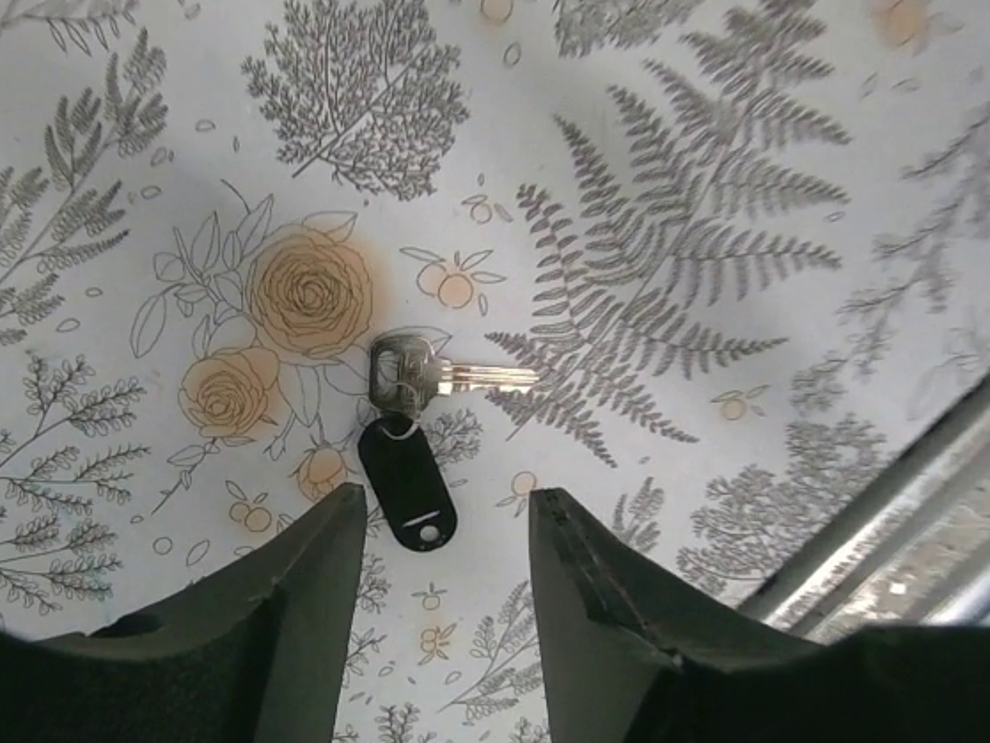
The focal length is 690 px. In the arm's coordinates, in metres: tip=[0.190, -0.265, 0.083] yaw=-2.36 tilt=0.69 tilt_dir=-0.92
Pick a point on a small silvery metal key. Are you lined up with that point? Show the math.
Small silvery metal key: at (410, 375)
Spot straight below the gripper: (424, 431)
Gap right in the picture ≈ -0.004 m
Gap up in the picture ≈ 0.018 m
Picture right, in the arm's axes = (cos(yaw), sin(yaw)) = (cos(-2.36), sin(-2.36)) = (-0.710, -0.704)
Picture up, in the arm's axes = (-sin(yaw), cos(yaw)) = (0.704, -0.710)
Move = gap right * picture right + gap up * picture up = -0.004 * (-0.710, -0.704) + 0.018 * (0.704, -0.710) = (0.016, -0.010) m
Goal = tip + move = (0.190, -0.265) + (0.016, -0.010) = (0.206, -0.275) m
Distance to move = sqrt(0.016^2 + (-0.010)^2) = 0.019 m
Lined up (within 0.02 m)? 0.019 < 0.02, so yes
